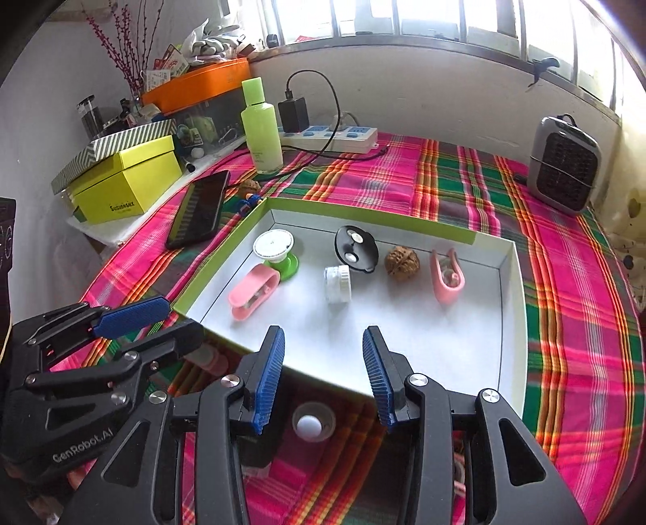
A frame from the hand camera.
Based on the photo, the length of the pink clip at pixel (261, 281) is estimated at 0.048 metres.
